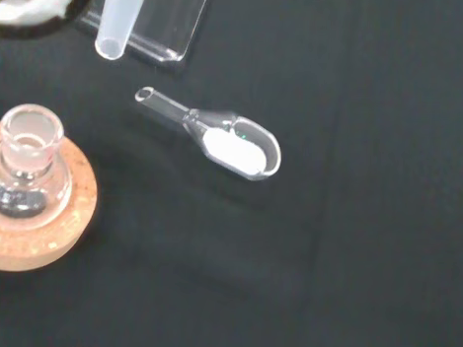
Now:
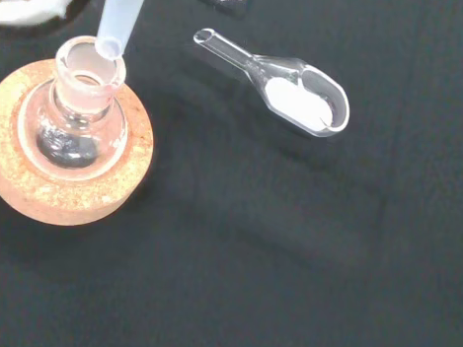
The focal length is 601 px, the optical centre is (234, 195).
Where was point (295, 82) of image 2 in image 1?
[229, 132]
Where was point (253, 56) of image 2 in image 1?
[190, 110]
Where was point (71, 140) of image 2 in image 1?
[20, 193]
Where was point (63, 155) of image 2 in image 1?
[12, 207]
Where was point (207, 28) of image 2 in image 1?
[147, 86]
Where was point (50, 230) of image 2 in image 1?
[4, 276]
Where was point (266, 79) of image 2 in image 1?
[203, 130]
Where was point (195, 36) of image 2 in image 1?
[137, 95]
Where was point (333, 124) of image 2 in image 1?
[266, 169]
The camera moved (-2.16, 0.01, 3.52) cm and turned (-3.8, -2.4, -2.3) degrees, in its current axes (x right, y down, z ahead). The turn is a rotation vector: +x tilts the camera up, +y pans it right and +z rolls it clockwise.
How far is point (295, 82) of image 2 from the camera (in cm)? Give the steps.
Match in image 1: (229, 132)
Lens distortion: small
Without the rotation = (229, 132) rotated by (3.8, 2.4, 2.3) degrees = (258, 92)
Shift in x = 258 - 295 = -37 px
Pixels from centre = 258 - 234 = 24 px
Depth = (focal length · move right - pixels from centre · move ahead) / shift = (601 · (-2.16) - 24 · 3.52) / (-37) = (-1298.16 - 84.48) / (-37) = -1382.64 / (-37) = 37.4 cm
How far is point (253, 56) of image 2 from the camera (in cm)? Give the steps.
Match in image 1: (190, 110)
Lens distortion: small
Without the rotation = (190, 110) rotated by (3.8, 2.4, 2.3) degrees = (219, 68)
Shift in x = 219 - 253 = -34 px
Pixels from centre = 219 - 234 = -15 px
Depth = (focal length · move right - pixels from centre · move ahead) / shift = (601 · (-2.16) - (-15) · 3.52) / (-34) = (-1298.16 - (-52.8)) / (-34) = -1245.36 / (-34) = 36.6 cm
